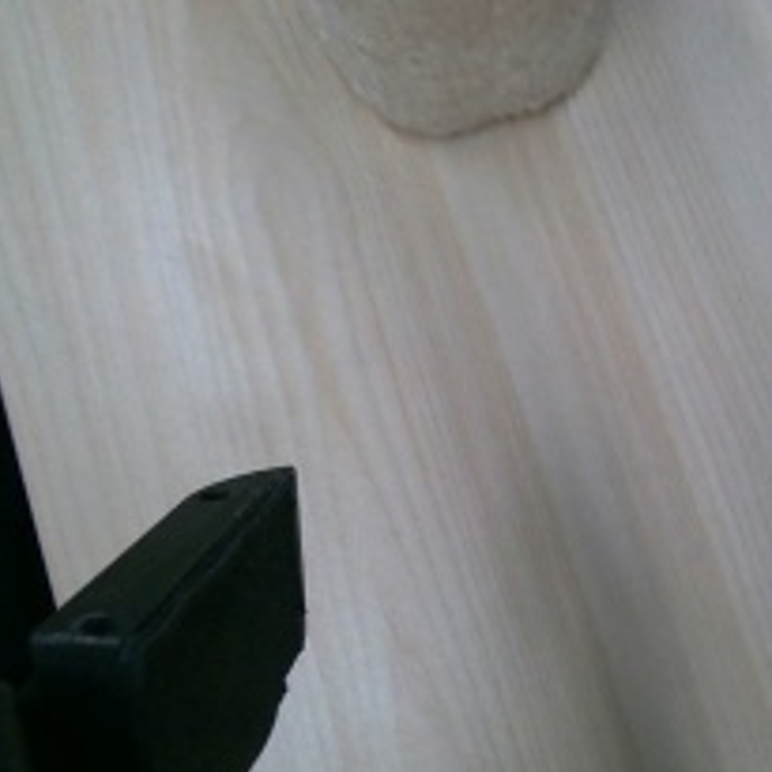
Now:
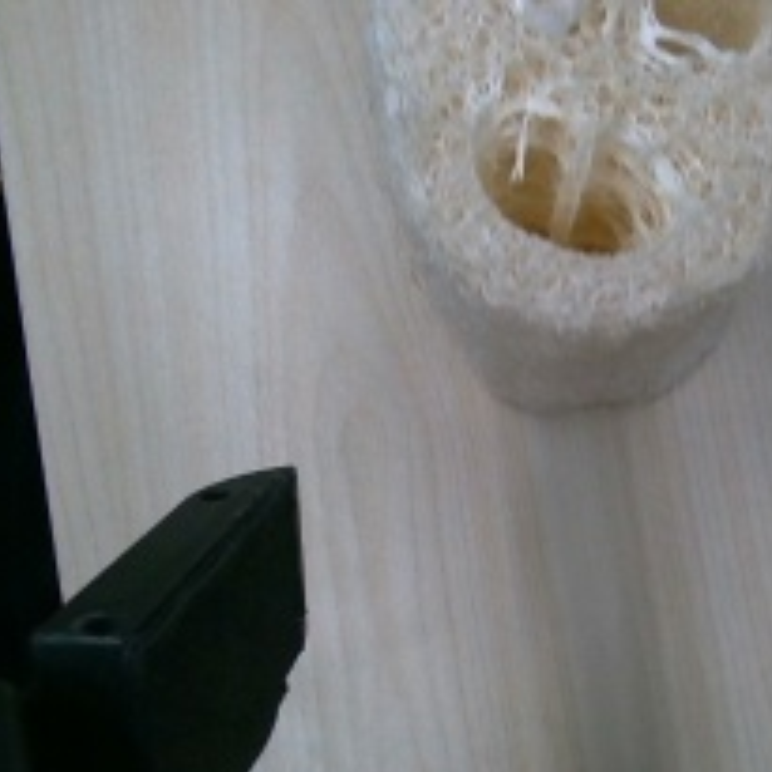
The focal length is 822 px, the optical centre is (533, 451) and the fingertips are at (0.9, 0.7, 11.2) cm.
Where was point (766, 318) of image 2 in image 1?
[644, 20]
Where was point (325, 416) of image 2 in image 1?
[240, 179]
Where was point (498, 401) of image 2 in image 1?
[403, 136]
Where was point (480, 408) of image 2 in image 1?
[387, 149]
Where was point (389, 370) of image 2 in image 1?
[296, 131]
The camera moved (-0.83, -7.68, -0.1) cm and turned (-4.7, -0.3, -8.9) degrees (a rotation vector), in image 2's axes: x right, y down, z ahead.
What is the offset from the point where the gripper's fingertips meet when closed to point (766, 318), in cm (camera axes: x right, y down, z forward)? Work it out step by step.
Same point in image 1: (644, 20)
Lens distortion: small
Without the rotation = (644, 20) rotated by (4.7, 0.3, 8.9) degrees = (728, -46)
Parallax in y = -46 - 318 = -364 px
Pixels from centre = -46 - 451 = -497 px
Depth = (focal length · move down - pixels from centre · move ahead) / parallax = (822 · (-7.68) - (-497) · (-0.1)) / (-364) = (-6312.96 - 49.7) / (-364) = -6362.66 / (-364) = 17.5 cm
Right of the camera = (x - centre x) · depth / focal length = (766 - 533) · 17.5 / 822 = 5.0 cm
Down from the camera = (y - centre y) · depth / focal length = (318 - 451) · 17.5 / 822 = -2.8 cm
From the fingertips = (right, down, depth) - fingertips = (5.0, -2.8, 17.5) - (0.9, 0.7, 11.2) = (4.1, -3.5, 6.3) cm
Would closing now pinch that exact spot? no
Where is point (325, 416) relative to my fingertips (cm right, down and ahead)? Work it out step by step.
Same point in image 1: (240, 179)
Lens distortion: small
Without the rotation = (240, 179) rotated by (4.7, 0.3, 8.9) degrees = (287, 59)
Parallax in y = 59 - 416 = -357 px
Pixels from centre = 59 - 451 = -392 px
Depth = (focal length · move down - pixels from centre · move ahead) / parallax = (822 · (-7.68) - (-392) · (-0.1)) / (-357) = (-6312.96 - 39.2) / (-357) = -6352.16 / (-357) = 17.8 cm
Right of the camera = (x - centre x) · depth / focal length = (325 - 533) · 17.8 / 822 = -4.5 cm
Down from the camera = (y - centre y) · depth / focal length = (416 - 451) · 17.8 / 822 = -0.8 cm
From the fingertips = (right, down, depth) - fingertips = (-4.5, -0.8, 17.8) - (0.9, 0.7, 11.2) = (-5.4, -1.5, 6.6) cm
Would closing now pinch that exact spot? no
